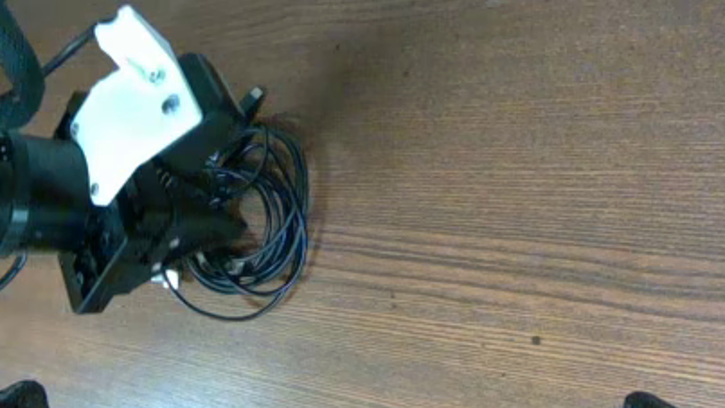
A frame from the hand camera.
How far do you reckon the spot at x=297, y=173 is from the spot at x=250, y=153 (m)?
0.04 m

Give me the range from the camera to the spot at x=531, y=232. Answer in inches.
12 in

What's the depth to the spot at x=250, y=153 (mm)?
408 mm

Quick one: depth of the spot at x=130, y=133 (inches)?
10 in

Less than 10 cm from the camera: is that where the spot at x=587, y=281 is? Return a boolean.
false

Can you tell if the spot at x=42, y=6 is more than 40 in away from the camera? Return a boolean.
false

